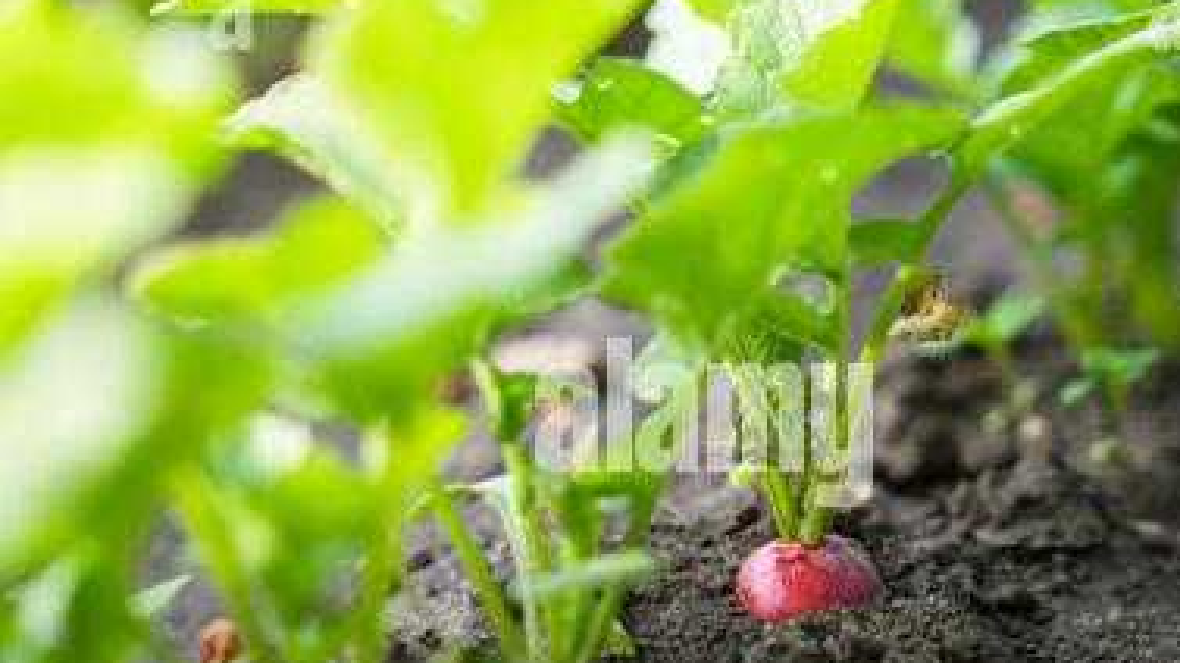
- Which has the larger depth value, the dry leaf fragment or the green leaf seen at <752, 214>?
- The dry leaf fragment
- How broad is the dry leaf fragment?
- 0.7 inches
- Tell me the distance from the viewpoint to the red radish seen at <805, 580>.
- 19.7 inches
